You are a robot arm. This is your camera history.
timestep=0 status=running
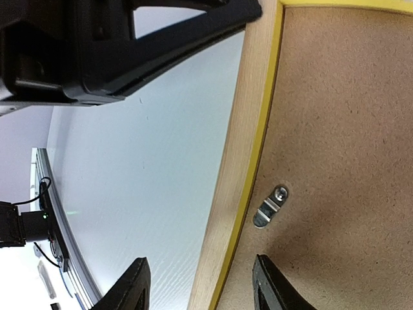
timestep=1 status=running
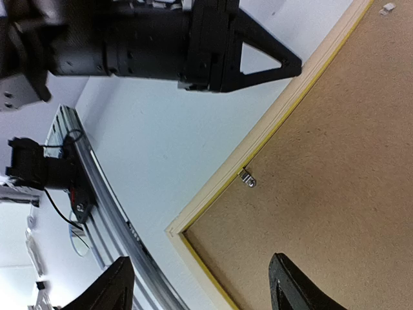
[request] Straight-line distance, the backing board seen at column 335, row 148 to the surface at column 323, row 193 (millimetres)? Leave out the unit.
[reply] 39
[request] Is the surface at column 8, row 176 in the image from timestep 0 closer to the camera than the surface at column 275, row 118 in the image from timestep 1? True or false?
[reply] false
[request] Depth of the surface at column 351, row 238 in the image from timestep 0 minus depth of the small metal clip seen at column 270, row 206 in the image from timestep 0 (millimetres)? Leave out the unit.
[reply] -25
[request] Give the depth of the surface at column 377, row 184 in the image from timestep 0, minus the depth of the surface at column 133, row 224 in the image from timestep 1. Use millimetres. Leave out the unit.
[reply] -225
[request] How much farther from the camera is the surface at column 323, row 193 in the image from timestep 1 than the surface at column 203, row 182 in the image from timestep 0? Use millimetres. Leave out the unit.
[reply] 32
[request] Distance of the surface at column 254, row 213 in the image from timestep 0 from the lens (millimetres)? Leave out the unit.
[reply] 103
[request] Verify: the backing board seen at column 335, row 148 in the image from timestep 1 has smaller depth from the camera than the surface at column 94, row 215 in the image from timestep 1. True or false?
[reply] true
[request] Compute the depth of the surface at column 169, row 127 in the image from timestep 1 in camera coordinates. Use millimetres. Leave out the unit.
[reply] 275
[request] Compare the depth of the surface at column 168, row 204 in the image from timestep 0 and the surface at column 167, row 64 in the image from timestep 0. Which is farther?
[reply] surface at column 168, row 204 in the image from timestep 0
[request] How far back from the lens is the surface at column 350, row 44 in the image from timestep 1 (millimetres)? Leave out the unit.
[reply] 160
